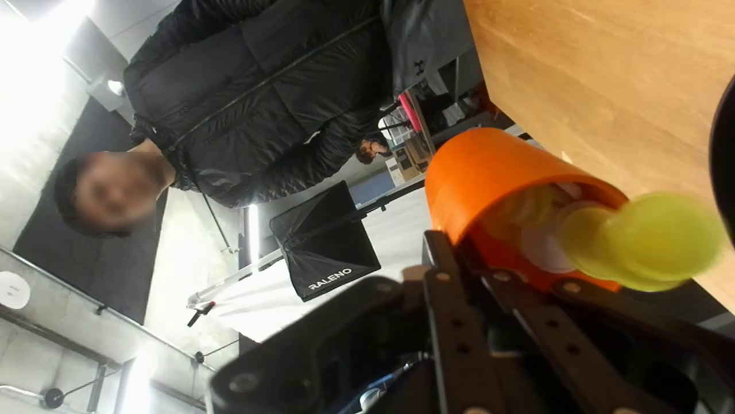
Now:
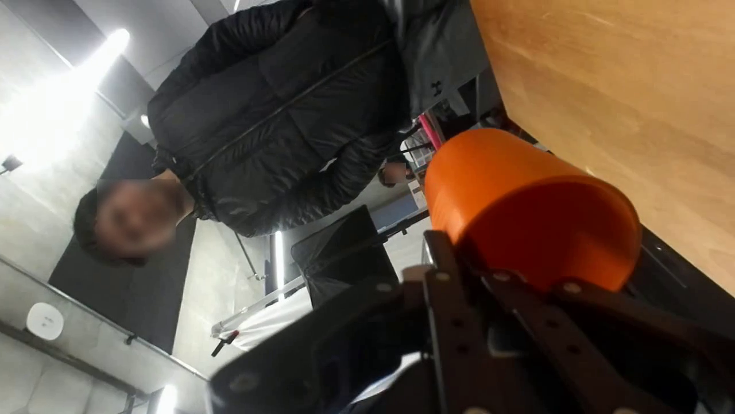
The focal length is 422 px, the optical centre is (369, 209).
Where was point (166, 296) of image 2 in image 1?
[137, 268]
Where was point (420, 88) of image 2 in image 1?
[403, 67]
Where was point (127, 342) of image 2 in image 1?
[97, 313]
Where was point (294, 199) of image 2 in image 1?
[277, 172]
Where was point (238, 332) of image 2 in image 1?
[214, 303]
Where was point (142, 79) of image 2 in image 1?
[108, 41]
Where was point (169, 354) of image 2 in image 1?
[141, 325]
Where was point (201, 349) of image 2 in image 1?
[176, 319]
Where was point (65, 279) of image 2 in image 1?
[31, 247]
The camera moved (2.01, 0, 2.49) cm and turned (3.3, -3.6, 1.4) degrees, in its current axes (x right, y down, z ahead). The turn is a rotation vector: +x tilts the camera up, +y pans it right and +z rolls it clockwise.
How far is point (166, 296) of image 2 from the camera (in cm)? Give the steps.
In image 1: (137, 268)
Lens distortion: small
Corrected for the turn = (137, 268) rotated by (-3.3, 3.6, -1.4) degrees = (170, 296)
Shift in x = 170 − 166 = 4 px, too small to triangulate
Depth ≈ 347.2 cm
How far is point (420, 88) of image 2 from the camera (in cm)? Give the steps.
In image 1: (403, 67)
Lens distortion: small
Corrected for the turn = (403, 67) rotated by (-3.3, 3.6, -1.4) degrees = (426, 92)
Shift in x = 426 − 420 = 6 px, too small to triangulate
Depth ≈ 103.6 cm
